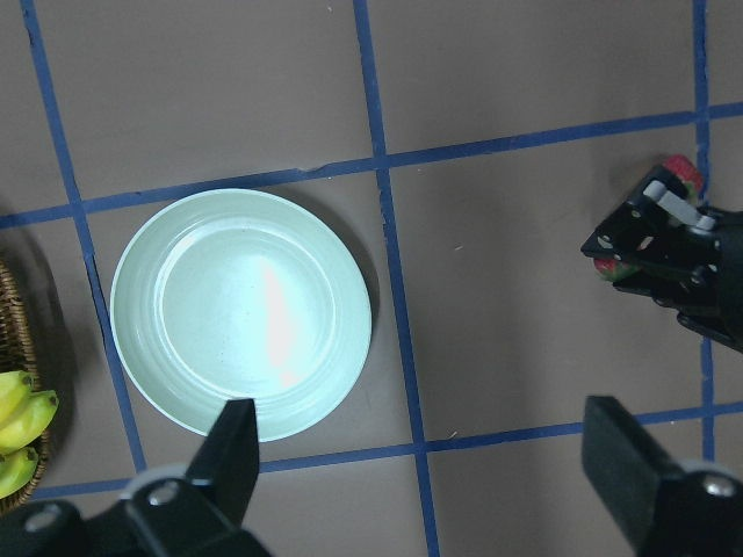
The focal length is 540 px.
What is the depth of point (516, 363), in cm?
44.2
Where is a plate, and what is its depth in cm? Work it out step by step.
Pixel: (240, 296)
Endpoints: (112, 301), (370, 326)
Size in pixels = sqrt((370 - 112)**2 + (326 - 301)**2) = 259 px
Actual size ~ 19.8 cm
Depth = focal length * actual size / size in pixels = 540 * 19.8 / 259 = 41.3 cm
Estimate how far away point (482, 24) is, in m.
0.391
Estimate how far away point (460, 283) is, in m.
0.429
